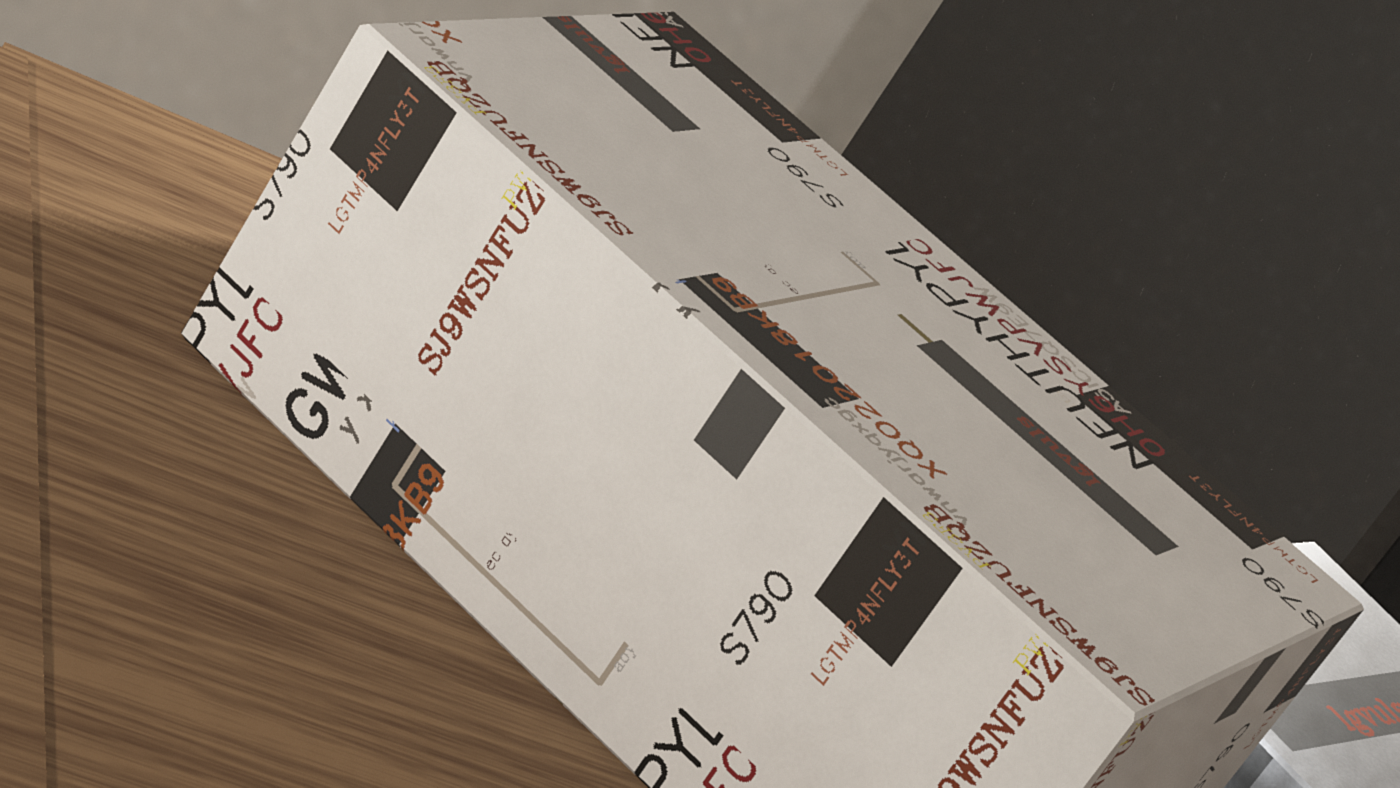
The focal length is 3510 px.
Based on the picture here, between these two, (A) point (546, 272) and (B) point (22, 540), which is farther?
(A) point (546, 272)

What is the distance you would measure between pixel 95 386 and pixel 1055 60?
6.358ft

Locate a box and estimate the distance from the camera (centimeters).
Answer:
[740,433], 51.0 centimeters

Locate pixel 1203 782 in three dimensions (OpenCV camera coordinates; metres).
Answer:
(0.081, 0.062, 0.561)

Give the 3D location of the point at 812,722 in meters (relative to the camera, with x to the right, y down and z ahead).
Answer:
(0.016, 0.048, 0.510)

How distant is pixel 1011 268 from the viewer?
8.091ft

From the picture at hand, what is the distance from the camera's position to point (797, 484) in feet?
1.661

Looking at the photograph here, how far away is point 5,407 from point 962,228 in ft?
6.528

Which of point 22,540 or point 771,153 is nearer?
point 22,540

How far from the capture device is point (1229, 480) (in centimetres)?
240.9

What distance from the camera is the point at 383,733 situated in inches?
19.67

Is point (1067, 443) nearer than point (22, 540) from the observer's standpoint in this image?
No

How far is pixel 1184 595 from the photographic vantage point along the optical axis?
0.527 metres

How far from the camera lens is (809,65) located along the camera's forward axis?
3296 mm

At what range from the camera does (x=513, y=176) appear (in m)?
0.525

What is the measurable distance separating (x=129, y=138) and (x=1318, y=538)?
6.085 feet

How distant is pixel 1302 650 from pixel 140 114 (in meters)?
0.224

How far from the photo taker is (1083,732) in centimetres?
48.8
